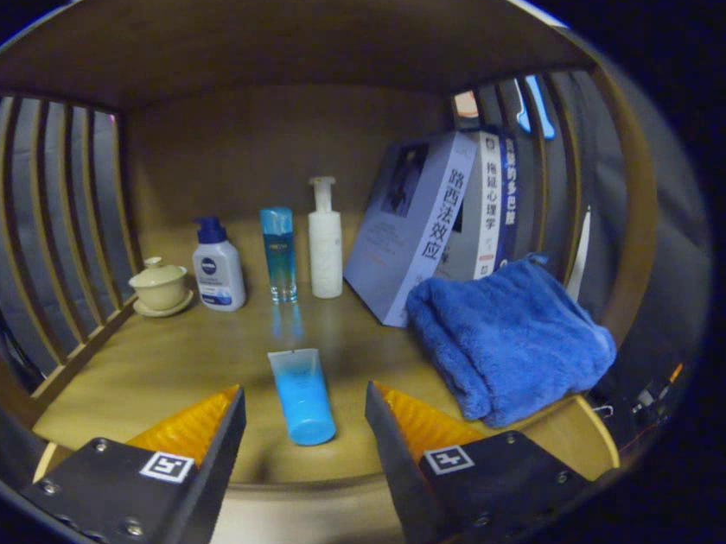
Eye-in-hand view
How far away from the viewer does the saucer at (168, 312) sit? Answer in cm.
Roughly 30cm from the viewpoint.
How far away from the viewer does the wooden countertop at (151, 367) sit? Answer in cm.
Roughly 21cm from the viewpoint.
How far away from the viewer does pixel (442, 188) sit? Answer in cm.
Roughly 27cm from the viewpoint.
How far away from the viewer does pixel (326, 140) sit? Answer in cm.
Roughly 38cm from the viewpoint.
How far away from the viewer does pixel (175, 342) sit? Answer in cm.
Roughly 26cm from the viewpoint.
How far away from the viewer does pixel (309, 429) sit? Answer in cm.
Roughly 15cm from the viewpoint.
